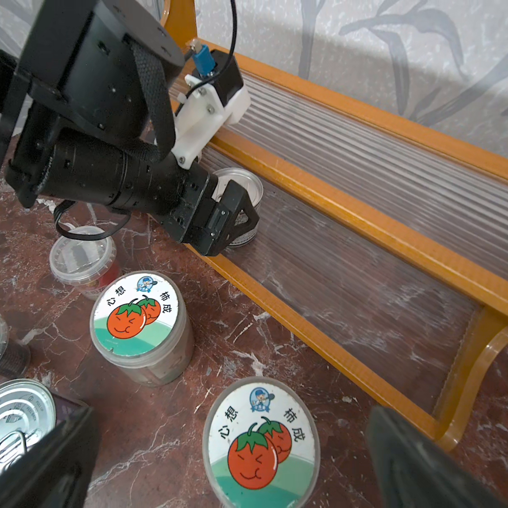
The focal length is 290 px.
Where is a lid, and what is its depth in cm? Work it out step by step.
Pixel: (259, 438)
Endpoints: (202, 442), (318, 442)
Size in pixels = 318 − 202 = 116 px
Real size ≈ 8.2 cm
Distance from the camera = focal length × real size / size in pixels = 290 × 8.2 / 116 = 20.5 cm
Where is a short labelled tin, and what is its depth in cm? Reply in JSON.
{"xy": [17, 413], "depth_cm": 22.0}
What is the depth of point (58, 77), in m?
0.15
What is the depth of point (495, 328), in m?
0.28
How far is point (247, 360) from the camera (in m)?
0.32
